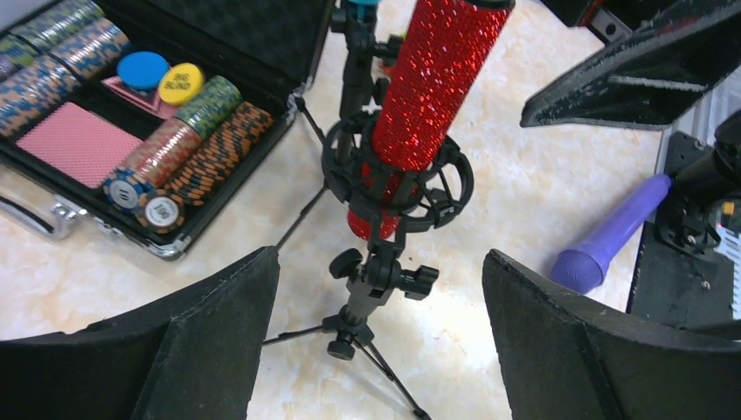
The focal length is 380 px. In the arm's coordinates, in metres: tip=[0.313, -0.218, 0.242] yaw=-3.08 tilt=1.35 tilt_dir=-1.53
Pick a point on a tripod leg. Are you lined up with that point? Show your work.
Tripod leg: pixel (377, 358)
Going straight down, the gripper lands at: (365, 288)
Gap right in the picture: about 0.028 m
Gap up in the picture: about -0.013 m
Picture right, in the arm's axes = (cos(yaw), sin(yaw)) = (cos(-3.08), sin(-3.08)) = (-0.998, -0.062)
Picture up, in the arm's axes = (-sin(yaw), cos(yaw)) = (0.062, -0.998)
Move = gap right * picture right + gap up * picture up = 0.028 * (-0.998, -0.062) + (-0.013) * (0.062, -0.998) = (-0.029, 0.011) m
Goal = tip + move = (0.313, -0.218) + (-0.029, 0.011) = (0.284, -0.207) m
Distance to move = sqrt((-0.029)^2 + 0.011^2) = 0.031 m
Lined up (within 0.02 m)? 0.031 >= 0.02, so no
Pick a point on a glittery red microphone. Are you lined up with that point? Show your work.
Glittery red microphone: pixel (456, 26)
Going straight down, the gripper lands at: (365, 288)
Gap right in the picture: about 0.027 m
Gap up in the picture: about 0.087 m
Picture right, in the arm's axes = (cos(yaw), sin(yaw)) = (cos(-3.08), sin(-3.08)) = (-0.998, -0.062)
Picture up, in the arm's axes = (-sin(yaw), cos(yaw)) = (0.062, -0.998)
Move = gap right * picture right + gap up * picture up = 0.027 * (-0.998, -0.062) + 0.087 * (0.062, -0.998) = (-0.022, -0.088) m
Goal = tip + move = (0.313, -0.218) + (-0.022, -0.088) = (0.291, -0.306) m
Distance to move = sqrt((-0.022)^2 + (-0.088)^2) = 0.091 m
Lined up (within 0.02 m)? 0.091 >= 0.02, so no
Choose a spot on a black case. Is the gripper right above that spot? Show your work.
Black case: pixel (253, 41)
Going straight down, the gripper lands at: (365, 288)
Gap right in the picture: about -0.119 m
Gap up in the picture: about 0.303 m
Picture right, in the arm's axes = (cos(yaw), sin(yaw)) = (cos(-3.08), sin(-3.08)) = (-0.998, -0.062)
Picture up, in the arm's axes = (-sin(yaw), cos(yaw)) = (0.062, -0.998)
Move = gap right * picture right + gap up * picture up = -0.119 * (-0.998, -0.062) + 0.303 * (0.062, -0.998) = (0.138, -0.295) m
Goal = tip + move = (0.313, -0.218) + (0.138, -0.295) = (0.451, -0.513) m
Distance to move = sqrt(0.138^2 + (-0.295)^2) = 0.326 m
Lined up (within 0.02 m)? 0.326 >= 0.02, so no
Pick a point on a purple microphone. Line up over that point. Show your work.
Purple microphone: pixel (582, 262)
Going straight down, the gripper lands at: (365, 288)
Gap right in the picture: about 0.234 m
Gap up in the picture: about 0.079 m
Picture right, in the arm's axes = (cos(yaw), sin(yaw)) = (cos(-3.08), sin(-3.08)) = (-0.998, -0.062)
Picture up, in the arm's axes = (-sin(yaw), cos(yaw)) = (0.062, -0.998)
Move = gap right * picture right + gap up * picture up = 0.234 * (-0.998, -0.062) + 0.079 * (0.062, -0.998) = (-0.229, -0.093) m
Goal = tip + move = (0.313, -0.218) + (-0.229, -0.093) = (0.084, -0.311) m
Distance to move = sqrt((-0.229)^2 + (-0.093)^2) = 0.247 m
Lined up before the move (within 0.02 m)? 0.247 >= 0.02, so no
